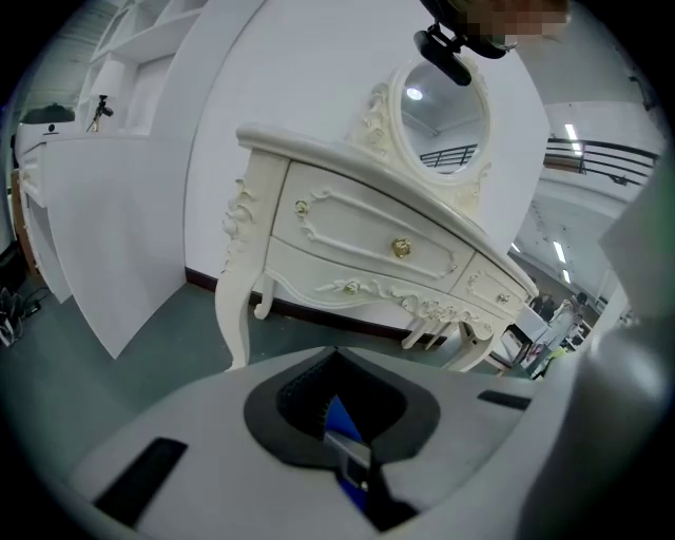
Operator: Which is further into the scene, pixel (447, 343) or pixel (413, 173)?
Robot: Pixel (447, 343), by depth.
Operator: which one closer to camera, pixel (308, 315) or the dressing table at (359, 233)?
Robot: The dressing table at (359, 233) is nearer the lens.
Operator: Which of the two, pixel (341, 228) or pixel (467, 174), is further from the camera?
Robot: My answer is pixel (467, 174).
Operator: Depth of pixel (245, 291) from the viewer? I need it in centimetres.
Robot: Somewhere near 27.8 cm.
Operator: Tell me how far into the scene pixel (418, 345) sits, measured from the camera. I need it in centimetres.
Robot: 105.7 cm or so.
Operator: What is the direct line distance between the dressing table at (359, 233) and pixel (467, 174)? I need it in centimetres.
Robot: It comes to 73.6 cm.
